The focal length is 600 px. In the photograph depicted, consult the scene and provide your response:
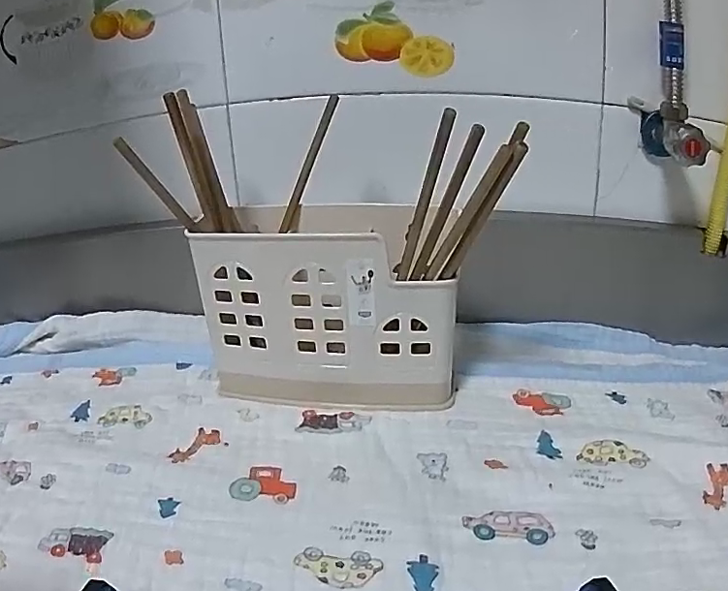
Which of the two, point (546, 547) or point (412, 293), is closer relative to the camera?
point (546, 547)

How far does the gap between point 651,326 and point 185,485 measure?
45.0cm

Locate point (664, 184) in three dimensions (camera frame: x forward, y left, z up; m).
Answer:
(0.512, -0.281, 0.117)

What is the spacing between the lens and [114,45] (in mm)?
496

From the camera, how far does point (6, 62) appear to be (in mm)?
502

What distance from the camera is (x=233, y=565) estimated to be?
31.6 cm

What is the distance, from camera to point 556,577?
298 mm

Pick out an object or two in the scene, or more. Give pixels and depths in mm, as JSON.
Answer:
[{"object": "cream utensil holder", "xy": [334, 322], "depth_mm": 429}, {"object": "patterned cloth", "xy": [365, 529], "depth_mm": 339}]

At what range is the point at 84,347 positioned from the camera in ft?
1.840

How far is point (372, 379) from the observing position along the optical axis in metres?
0.446

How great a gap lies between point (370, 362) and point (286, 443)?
8.6 cm

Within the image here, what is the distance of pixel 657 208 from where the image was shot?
20.54 inches

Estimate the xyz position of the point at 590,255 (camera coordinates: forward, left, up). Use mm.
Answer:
(523, -207, 43)

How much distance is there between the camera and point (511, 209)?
21.24 inches

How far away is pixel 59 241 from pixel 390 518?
434 millimetres

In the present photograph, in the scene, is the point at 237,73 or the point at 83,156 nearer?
the point at 237,73

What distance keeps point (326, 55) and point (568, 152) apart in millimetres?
228

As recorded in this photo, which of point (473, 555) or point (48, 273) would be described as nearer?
point (473, 555)
